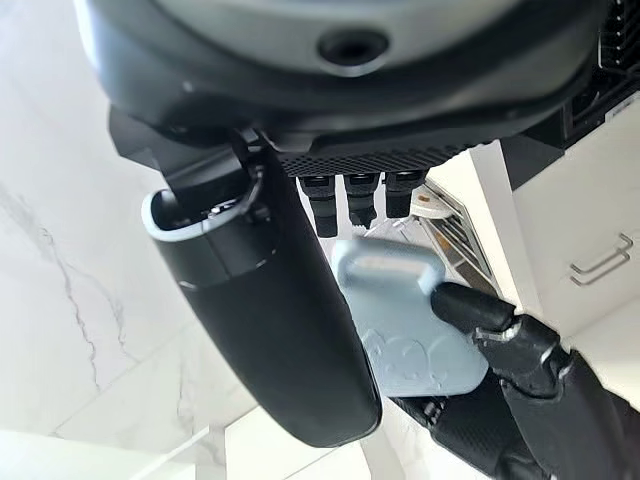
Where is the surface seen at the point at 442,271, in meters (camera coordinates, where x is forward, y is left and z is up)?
(0.162, -0.066, -0.011)

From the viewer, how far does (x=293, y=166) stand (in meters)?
0.09

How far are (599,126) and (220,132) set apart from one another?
606 millimetres

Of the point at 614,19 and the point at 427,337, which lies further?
the point at 614,19

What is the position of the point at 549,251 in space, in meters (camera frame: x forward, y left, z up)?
(0.604, -0.458, -0.002)

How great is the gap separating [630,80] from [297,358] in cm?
61.0

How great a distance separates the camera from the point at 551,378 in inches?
5.13

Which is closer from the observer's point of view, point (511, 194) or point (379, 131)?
point (379, 131)

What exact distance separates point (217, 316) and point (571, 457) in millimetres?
179

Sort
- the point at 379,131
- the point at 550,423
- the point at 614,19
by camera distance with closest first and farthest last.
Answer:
the point at 379,131, the point at 550,423, the point at 614,19

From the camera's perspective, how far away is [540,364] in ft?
0.43

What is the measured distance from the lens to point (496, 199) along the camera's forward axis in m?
0.42

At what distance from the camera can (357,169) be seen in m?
0.10

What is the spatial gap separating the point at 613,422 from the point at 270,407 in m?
0.15

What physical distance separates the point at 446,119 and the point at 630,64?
1.878 feet

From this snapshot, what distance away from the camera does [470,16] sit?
0.120 ft

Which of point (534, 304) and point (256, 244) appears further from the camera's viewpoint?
point (534, 304)

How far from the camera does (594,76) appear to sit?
39.6 centimetres

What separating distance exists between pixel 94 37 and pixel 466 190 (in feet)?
1.60

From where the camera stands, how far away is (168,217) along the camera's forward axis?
0.06 metres

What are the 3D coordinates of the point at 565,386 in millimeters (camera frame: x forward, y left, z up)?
(127, -104, -58)

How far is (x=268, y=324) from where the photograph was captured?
0.232 ft

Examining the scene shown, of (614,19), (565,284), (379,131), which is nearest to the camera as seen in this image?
(379,131)
